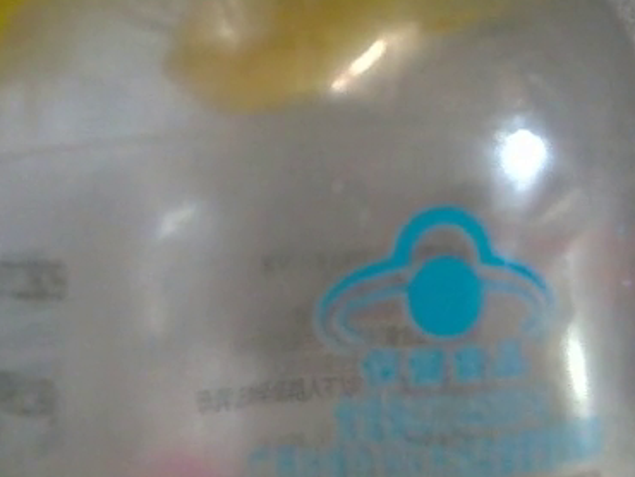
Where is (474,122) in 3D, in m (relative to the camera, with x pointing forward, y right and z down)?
(0.055, 0.013, -0.009)

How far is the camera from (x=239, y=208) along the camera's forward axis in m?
0.053

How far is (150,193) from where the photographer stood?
0.175ft

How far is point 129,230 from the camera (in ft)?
0.174

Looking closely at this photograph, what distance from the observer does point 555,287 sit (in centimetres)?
5.4

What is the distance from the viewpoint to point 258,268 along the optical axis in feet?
0.170

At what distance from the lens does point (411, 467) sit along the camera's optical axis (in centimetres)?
4.8

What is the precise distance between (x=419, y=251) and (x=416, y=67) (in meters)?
0.016

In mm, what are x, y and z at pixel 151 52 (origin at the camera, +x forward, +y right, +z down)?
(56, -14, -15)

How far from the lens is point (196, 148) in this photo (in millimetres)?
54

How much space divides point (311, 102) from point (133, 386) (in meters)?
0.026

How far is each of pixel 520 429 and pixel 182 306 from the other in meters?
0.028

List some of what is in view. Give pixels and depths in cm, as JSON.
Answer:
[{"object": "vial", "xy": [326, 297], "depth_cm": 5.1}]

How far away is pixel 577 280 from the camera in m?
0.055

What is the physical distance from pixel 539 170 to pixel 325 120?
0.059 ft
